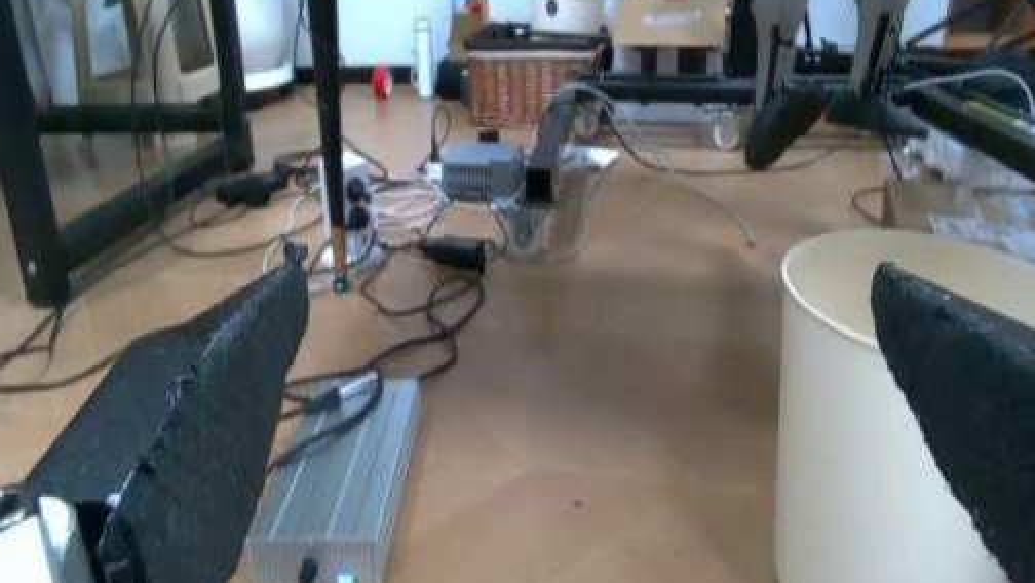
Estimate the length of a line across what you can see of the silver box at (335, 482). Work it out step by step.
Physical span ≈ 14.2 cm
Opposite edges: (280, 470), (402, 497)
Apparent span = sqrt((402 - 280)^2 + (497 - 470)^2) = 125 px
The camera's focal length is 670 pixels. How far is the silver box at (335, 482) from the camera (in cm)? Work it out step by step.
Distance = focal length * physical span / apparent span = 670 * 14.2 / 125 = 76.1 cm
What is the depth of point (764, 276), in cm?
123.9
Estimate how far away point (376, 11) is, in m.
2.76
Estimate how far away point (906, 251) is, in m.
0.64
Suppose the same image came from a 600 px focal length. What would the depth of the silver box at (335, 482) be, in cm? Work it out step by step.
Distance = focal length * physical span / apparent span = 600 * 14.2 / 125 = 68.2 cm
